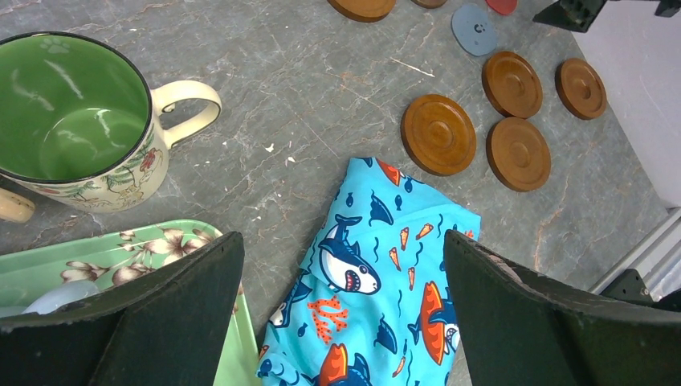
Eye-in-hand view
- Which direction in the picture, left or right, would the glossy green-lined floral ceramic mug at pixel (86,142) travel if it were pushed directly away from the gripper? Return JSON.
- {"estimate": "left"}
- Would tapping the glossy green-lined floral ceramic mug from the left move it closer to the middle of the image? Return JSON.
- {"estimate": "yes"}
